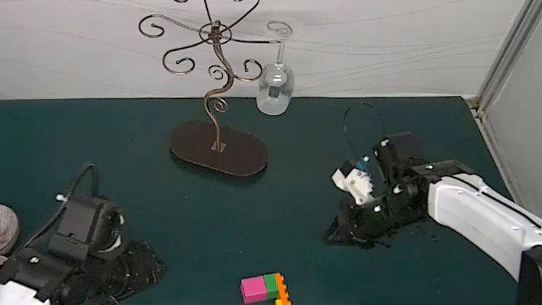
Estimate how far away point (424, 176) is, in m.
0.69
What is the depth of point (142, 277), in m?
0.72
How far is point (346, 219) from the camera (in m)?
0.82
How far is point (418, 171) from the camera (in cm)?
69.9
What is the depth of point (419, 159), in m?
0.77
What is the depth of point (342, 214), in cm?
82.8
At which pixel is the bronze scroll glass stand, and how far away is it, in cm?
(206, 145), 112.9 cm
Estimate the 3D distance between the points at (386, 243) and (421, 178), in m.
0.20
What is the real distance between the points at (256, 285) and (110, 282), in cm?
31.3
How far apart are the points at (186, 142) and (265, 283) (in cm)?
36.3
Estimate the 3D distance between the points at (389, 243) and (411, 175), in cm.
18.6
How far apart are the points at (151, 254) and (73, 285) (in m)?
0.19
